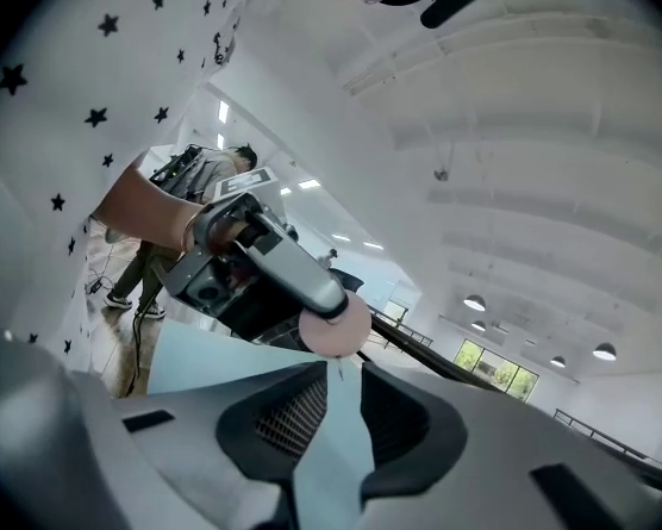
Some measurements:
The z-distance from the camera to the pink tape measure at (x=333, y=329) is 12 cm.
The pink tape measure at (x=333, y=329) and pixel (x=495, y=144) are 302 cm apart.
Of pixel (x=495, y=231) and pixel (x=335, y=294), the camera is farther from pixel (x=495, y=231).
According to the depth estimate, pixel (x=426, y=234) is 410 cm from the camera.
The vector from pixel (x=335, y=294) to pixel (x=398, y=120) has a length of 309 cm.
